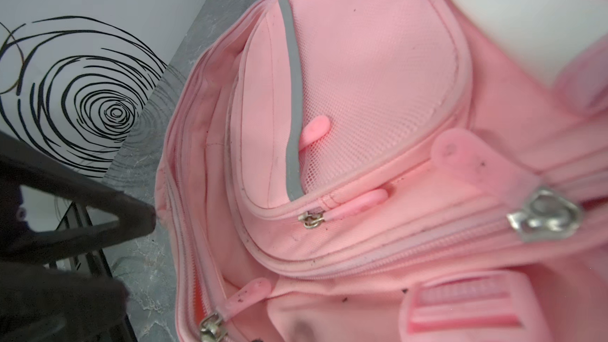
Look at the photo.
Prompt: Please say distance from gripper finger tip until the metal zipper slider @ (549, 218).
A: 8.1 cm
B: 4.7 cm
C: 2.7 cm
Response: A

